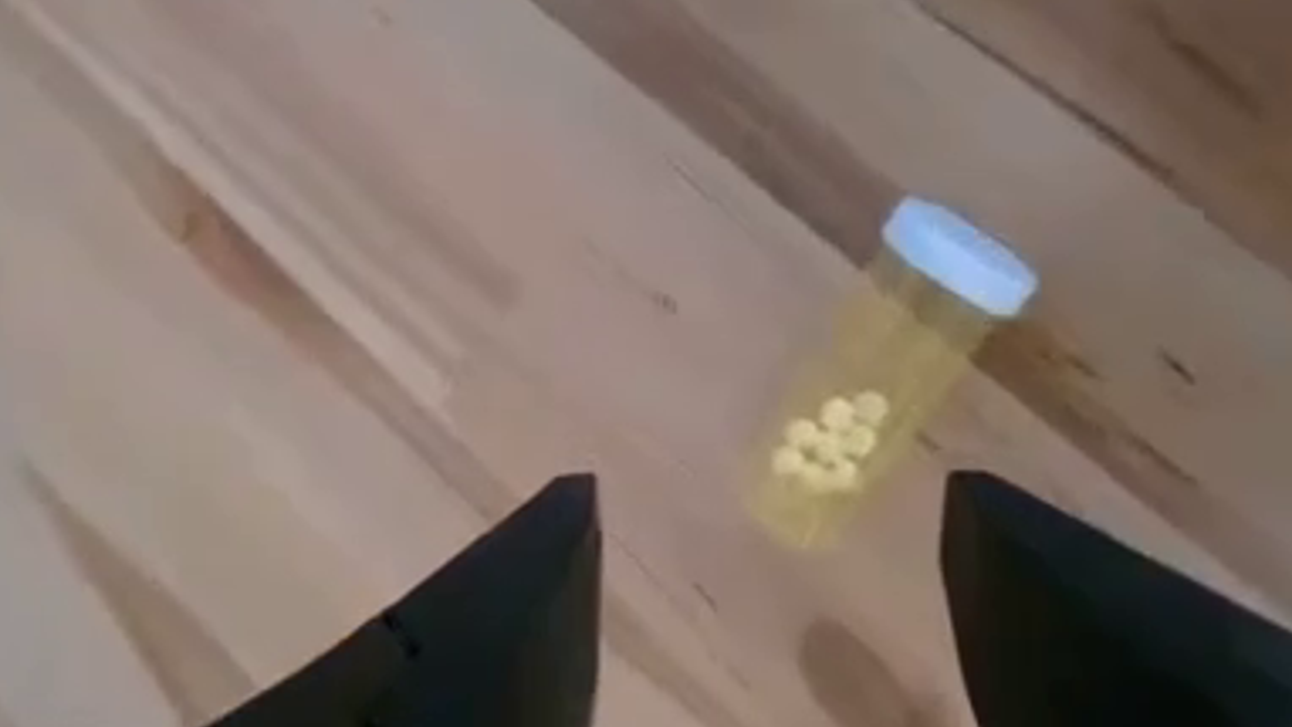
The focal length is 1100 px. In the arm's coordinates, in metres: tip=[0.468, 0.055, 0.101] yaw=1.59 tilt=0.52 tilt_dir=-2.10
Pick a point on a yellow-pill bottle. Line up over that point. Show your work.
Yellow-pill bottle: pixel (945, 282)
Where the gripper would land: (988, 382)
Offset right in the picture ≈ -0.006 m
Offset up in the picture ≈ 0.018 m
Picture right, in the arm's axes = (cos(yaw), sin(yaw)) = (cos(1.59), sin(1.59)) = (-0.019, 1.000)
Picture up, in the arm's axes = (-sin(yaw), cos(yaw)) = (-1.000, -0.019)
Move = offset right * picture right + offset up * picture up = -0.006 * (-0.019, 1.000) + 0.018 * (-1.000, -0.019) = (-0.018, -0.006) m
Goal = tip + move = (0.468, 0.055) + (-0.018, -0.006) = (0.450, 0.049) m
Distance to move = sqrt((-0.018)^2 + (-0.006)^2) = 0.019 m
Lined up already (within 0.02 m)? 0.019 < 0.02, so yes
